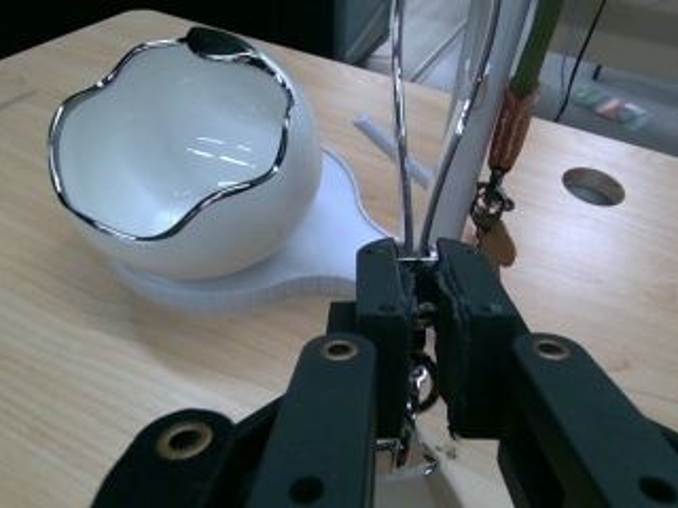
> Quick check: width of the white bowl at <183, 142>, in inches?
4.7 in
